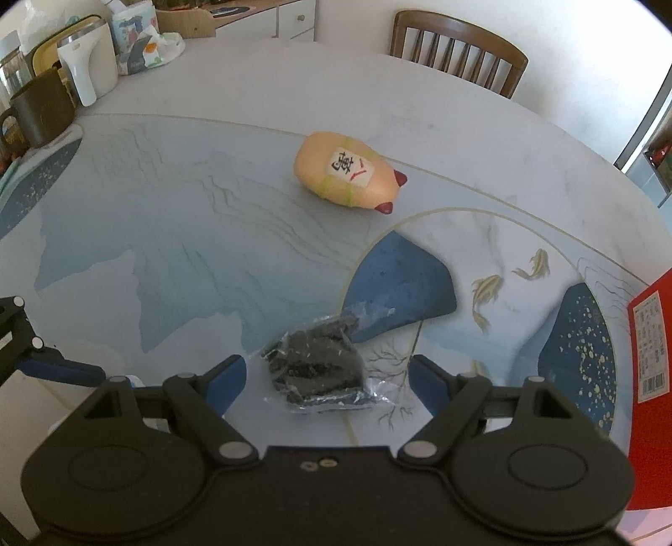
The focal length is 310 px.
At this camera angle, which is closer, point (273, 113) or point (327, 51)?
point (273, 113)

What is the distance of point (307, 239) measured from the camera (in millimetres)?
212

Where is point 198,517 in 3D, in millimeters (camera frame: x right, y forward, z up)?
(-20, 36, -35)

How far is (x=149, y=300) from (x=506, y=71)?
1.133 m

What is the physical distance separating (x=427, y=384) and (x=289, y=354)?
62mm

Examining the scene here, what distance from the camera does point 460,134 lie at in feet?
0.990

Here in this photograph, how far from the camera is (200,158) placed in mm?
249

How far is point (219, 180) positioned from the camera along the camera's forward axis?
235mm

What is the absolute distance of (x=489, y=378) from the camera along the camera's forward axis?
17.4cm

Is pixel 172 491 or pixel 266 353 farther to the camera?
pixel 266 353

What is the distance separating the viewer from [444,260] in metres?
0.214

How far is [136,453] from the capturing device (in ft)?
0.153

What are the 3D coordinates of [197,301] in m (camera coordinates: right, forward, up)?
(-0.083, 0.184, -0.006)

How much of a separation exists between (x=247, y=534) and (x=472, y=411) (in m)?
0.063

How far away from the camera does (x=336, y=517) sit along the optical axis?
0.127 feet

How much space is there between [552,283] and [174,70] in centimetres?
56.8

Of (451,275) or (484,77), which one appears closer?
(451,275)

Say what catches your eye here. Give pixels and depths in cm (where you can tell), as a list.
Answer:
- red box (650, 357)
- brown mug (35, 111)
- yellow toy pig (348, 174): 19.0 cm
- white dispenser (85, 69)
- wooden chair (464, 32)
- round patterned table (167, 209): 21.7 cm
